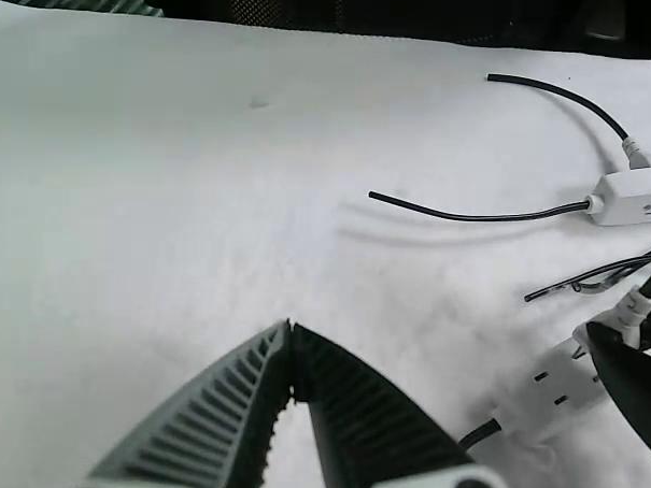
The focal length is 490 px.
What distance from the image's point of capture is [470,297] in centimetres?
23.2

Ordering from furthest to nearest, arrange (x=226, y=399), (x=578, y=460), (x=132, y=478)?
1. (x=578, y=460)
2. (x=226, y=399)
3. (x=132, y=478)

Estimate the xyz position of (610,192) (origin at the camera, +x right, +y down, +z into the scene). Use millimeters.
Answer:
(142, -26, 249)

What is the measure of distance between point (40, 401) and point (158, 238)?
8.9cm

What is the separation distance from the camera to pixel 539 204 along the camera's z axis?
0.261 m

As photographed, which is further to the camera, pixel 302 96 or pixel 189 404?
pixel 302 96

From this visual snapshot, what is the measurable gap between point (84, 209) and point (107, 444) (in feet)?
0.406

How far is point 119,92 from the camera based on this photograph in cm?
30.9

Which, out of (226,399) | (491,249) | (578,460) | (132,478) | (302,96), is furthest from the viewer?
(302,96)

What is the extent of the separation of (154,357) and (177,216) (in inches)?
3.01

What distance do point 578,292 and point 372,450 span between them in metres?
0.183

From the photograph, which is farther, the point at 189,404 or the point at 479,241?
the point at 479,241

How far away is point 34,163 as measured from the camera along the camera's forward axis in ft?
0.902

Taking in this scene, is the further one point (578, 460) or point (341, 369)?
point (578, 460)

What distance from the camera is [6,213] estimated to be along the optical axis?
0.255 meters

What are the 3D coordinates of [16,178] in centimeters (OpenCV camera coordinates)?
(-17.2, -3.6, 26.8)

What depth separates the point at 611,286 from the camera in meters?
0.236

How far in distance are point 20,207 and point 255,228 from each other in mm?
127

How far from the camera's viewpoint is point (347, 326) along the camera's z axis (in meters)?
0.223

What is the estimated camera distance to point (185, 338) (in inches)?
8.59

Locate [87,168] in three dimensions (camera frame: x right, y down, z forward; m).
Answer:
(-0.134, -0.043, 0.273)

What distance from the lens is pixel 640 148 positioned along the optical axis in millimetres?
268

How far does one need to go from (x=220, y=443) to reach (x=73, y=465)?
138 mm
